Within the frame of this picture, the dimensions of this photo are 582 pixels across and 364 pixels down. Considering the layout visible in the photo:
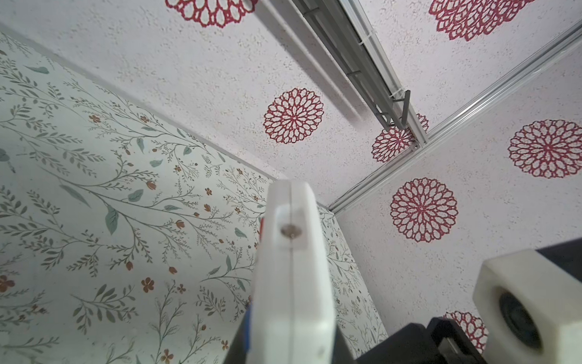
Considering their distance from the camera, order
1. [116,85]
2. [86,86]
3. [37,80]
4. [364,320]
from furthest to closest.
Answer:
[364,320] → [116,85] → [86,86] → [37,80]

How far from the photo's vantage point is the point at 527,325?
0.322 ft

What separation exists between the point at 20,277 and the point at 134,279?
0.102 m

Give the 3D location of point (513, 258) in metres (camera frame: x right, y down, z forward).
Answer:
(0.087, 0.028, 0.102)

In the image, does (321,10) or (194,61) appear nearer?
(321,10)

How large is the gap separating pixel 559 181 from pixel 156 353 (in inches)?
37.89

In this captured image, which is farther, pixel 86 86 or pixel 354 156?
pixel 354 156

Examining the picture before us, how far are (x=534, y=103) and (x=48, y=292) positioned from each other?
1138mm

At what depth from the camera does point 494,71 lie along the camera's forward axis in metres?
0.778

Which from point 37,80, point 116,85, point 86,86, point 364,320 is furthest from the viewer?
point 364,320

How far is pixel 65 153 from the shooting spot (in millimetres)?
334

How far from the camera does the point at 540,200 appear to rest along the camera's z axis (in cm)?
70.1

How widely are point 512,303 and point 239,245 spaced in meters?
0.438

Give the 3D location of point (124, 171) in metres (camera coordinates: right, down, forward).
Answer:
(-0.251, -0.016, 0.389)

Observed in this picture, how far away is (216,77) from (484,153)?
0.822m

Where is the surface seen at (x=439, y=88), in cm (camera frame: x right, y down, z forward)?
(44.4, -26.2, 76.3)

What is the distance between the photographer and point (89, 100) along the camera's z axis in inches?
16.13

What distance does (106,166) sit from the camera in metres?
0.369

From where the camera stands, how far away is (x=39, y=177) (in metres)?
0.296

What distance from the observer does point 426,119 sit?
848mm

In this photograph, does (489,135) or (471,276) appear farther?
(489,135)

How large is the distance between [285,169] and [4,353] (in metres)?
0.673

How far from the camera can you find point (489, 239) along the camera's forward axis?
0.745m
